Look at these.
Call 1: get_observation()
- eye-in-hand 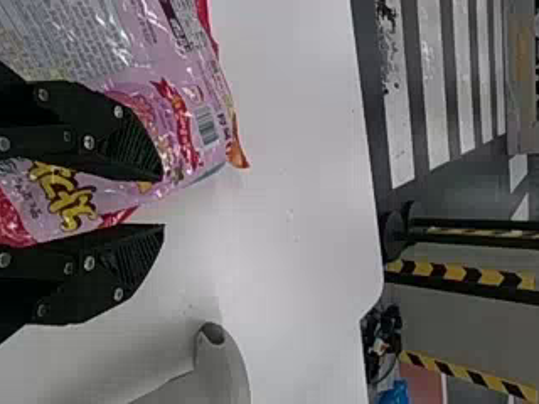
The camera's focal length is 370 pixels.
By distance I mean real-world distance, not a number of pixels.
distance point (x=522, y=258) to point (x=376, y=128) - 1.17 meters
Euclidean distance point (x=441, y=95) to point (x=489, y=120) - 1.88 meters
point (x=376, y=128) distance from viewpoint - 2.25 meters
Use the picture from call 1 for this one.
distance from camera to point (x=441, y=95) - 3.16 meters
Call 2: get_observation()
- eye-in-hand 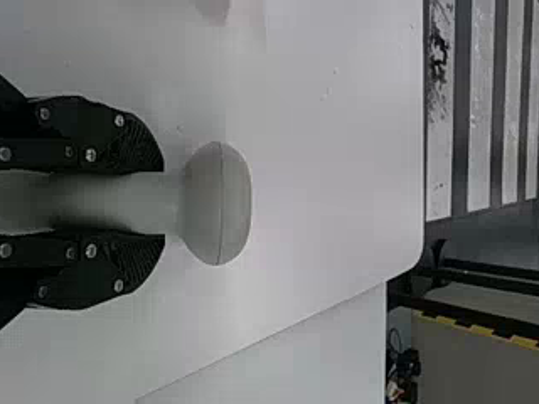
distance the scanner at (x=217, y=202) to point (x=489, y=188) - 3.50 meters
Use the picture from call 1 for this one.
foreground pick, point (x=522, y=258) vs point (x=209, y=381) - point (x=209, y=381)
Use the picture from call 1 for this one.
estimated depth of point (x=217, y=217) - 0.36 meters
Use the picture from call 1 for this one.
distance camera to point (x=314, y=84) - 0.48 meters
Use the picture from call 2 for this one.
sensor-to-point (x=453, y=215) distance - 2.59 meters
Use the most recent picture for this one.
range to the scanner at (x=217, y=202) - 0.18 meters
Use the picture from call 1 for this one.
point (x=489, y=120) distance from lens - 4.53 meters
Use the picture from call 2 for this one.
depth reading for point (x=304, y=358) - 0.41 meters
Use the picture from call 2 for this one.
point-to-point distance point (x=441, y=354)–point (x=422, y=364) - 0.15 meters
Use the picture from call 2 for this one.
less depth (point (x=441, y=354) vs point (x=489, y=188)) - point (x=441, y=354)
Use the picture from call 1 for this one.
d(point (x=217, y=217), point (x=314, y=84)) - 0.23 meters
